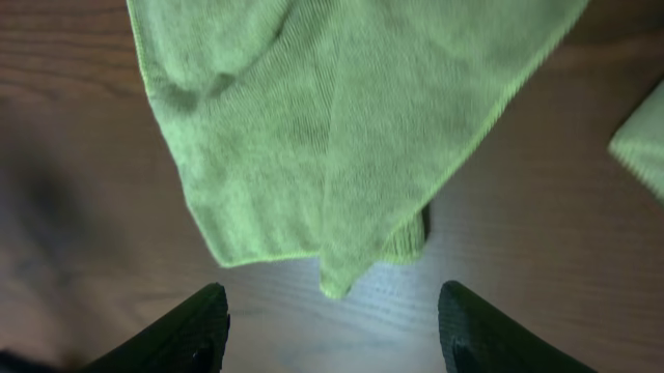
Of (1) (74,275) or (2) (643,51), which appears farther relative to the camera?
(1) (74,275)

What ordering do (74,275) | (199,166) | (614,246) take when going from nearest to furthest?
1. (614,246)
2. (199,166)
3. (74,275)

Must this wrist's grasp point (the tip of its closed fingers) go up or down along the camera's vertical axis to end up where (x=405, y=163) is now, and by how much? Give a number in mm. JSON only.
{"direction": "up", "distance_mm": 47}

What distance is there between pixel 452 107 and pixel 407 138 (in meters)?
0.027

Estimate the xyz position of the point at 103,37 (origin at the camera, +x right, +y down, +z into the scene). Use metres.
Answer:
(-0.173, -0.113, 0.256)

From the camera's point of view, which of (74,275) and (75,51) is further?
(74,275)

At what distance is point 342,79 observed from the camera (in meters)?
0.188

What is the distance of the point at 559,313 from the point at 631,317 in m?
0.032

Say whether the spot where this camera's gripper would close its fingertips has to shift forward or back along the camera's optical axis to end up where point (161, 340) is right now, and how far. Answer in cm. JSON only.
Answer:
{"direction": "back", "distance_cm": 2.9}

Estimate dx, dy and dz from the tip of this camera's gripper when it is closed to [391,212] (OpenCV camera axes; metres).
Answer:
(0.036, -0.019, 0.097)

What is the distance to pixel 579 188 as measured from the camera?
0.548 ft

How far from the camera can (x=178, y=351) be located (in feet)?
0.233

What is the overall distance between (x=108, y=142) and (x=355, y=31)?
0.238 m

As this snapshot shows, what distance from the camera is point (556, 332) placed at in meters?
0.194

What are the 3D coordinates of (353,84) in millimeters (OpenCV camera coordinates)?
(13, -55, 185)

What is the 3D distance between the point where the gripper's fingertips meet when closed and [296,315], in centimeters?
19.1

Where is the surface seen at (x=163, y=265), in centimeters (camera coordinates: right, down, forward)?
(-15.6, 7.6, 31.6)

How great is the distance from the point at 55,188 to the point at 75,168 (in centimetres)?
4.9

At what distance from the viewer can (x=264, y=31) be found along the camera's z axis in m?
0.202

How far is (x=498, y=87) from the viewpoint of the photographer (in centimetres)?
16.5

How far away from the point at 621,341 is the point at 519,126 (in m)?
0.132

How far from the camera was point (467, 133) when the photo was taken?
17.4cm

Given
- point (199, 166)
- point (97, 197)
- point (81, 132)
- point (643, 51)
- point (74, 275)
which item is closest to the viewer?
point (643, 51)

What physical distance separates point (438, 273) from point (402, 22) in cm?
14.8

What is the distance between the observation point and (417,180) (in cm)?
18.5

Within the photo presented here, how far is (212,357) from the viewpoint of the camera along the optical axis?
87 mm
